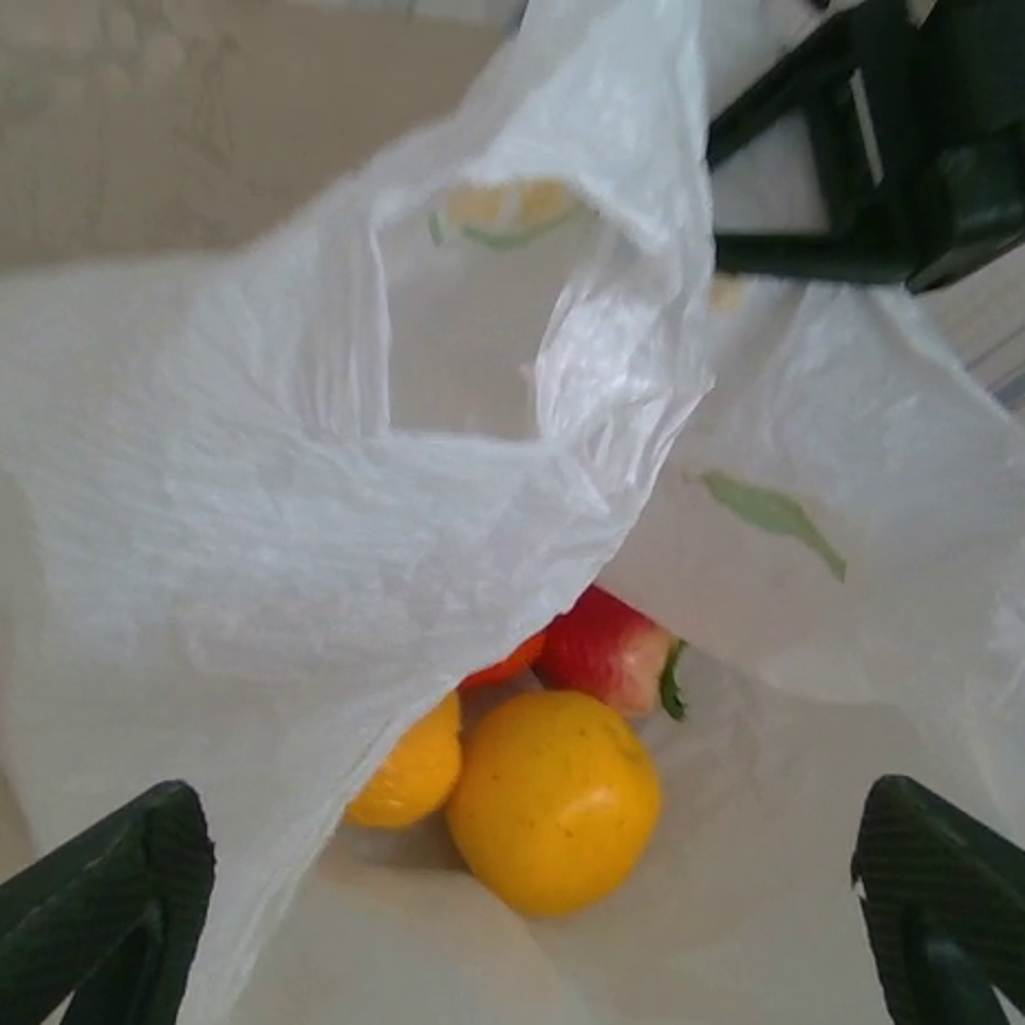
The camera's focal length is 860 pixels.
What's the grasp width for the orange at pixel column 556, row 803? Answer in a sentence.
Width-wise, the orange at pixel column 556, row 803 comes in at 2.9in.
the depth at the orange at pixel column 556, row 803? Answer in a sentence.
The range from the camera to the orange at pixel column 556, row 803 is 11.3in.
